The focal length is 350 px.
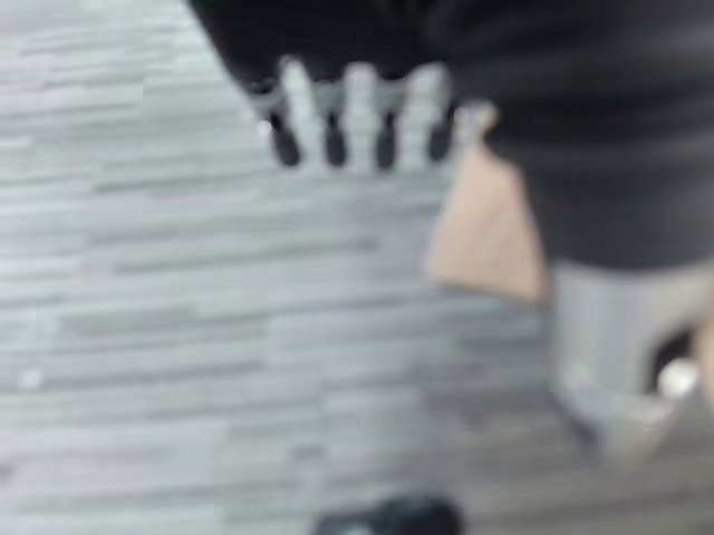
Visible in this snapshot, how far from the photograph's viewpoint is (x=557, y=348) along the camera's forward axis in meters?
0.12

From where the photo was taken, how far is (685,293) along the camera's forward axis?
8.6 centimetres

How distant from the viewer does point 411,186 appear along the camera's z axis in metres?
0.70

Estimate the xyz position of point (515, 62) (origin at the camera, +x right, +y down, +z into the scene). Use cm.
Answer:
(2.8, -4.1, 6.4)

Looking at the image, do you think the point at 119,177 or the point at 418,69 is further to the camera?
the point at 119,177

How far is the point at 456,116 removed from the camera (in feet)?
0.42

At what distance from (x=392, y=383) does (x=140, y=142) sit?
0.79 metres

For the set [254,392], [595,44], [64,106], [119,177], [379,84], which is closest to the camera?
[595,44]

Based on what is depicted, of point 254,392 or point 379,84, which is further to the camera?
point 254,392

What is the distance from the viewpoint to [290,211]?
2.236 feet

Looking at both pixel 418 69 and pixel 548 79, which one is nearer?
pixel 548 79

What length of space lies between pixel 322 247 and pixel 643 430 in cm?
53.6

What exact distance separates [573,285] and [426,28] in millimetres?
73

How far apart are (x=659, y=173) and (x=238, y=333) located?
0.57m

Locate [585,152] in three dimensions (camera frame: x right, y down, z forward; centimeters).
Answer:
(4.3, -2.7, 6.8)

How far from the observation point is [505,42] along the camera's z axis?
63 millimetres

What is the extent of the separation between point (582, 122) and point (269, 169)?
2.475 ft

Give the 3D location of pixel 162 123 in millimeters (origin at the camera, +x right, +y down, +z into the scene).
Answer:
(-485, -396, 837)

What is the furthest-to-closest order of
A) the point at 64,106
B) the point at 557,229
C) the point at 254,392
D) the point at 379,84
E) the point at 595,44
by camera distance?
the point at 64,106
the point at 254,392
the point at 379,84
the point at 557,229
the point at 595,44

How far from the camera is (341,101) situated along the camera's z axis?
13.5cm

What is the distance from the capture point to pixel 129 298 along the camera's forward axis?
60.4 cm

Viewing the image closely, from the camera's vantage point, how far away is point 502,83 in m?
0.07
